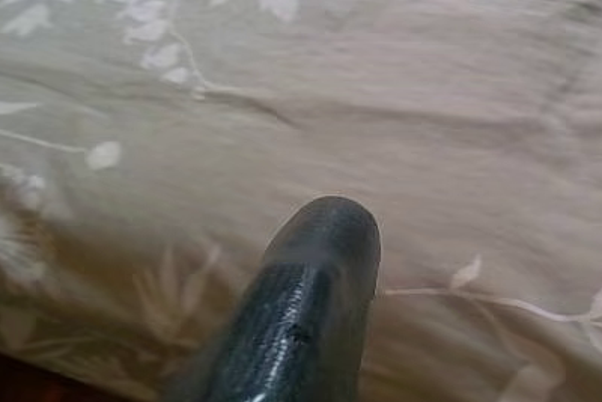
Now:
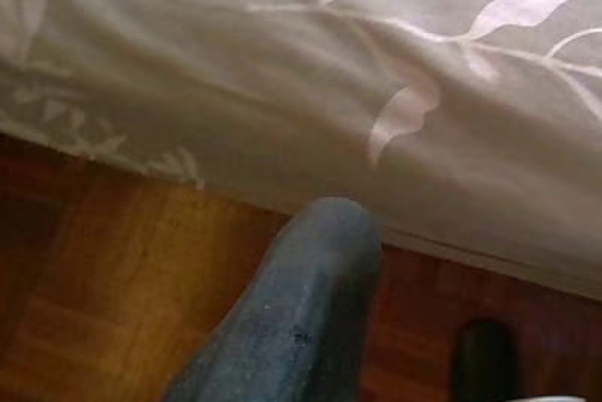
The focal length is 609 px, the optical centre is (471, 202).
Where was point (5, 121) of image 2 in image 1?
[120, 385]
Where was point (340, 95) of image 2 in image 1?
[467, 372]
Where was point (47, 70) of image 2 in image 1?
[190, 346]
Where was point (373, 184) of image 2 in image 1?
out of view
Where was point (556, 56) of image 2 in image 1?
out of view
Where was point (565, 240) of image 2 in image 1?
out of view
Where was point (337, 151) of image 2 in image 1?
out of view
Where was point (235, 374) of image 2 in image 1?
on the gripper
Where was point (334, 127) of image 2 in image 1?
out of view
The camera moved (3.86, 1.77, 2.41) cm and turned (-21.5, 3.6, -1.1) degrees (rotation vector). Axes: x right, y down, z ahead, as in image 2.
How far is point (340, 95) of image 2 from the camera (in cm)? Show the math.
Match in image 1: (467, 372)
Lens distortion: small
Corrected for the turn = (467, 372) rotated by (21.5, -3.6, 1.1) degrees = (428, 139)
Disparity in x = 428 - 340 = 88 px
Pixels from centre = 428 - 471 = -43 px
Depth = (focal length * move right - pixels from centre * move ahead) / disparity = (609 * 3.86 - (-43) * 2.41) / 88 = (2350.74 - (-103.63)) / 88 = 2454.37 / 88 = 27.9 cm
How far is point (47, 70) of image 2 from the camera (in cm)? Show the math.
Match in image 1: (190, 346)
Lens distortion: small
Corrected for the turn = (190, 346) rotated by (21.5, -3.6, 1.1) degrees = (146, 109)
Disparity in x = 146 - 47 = 99 px
Pixels from centre = 146 - 471 = -325 px
Depth = (focal length * move right - pixels from centre * move ahead) / disparity = (609 * 3.86 - (-325) * 2.41) / 99 = (2350.74 - (-783.25)) / 99 = 3133.99 / 99 = 31.7 cm
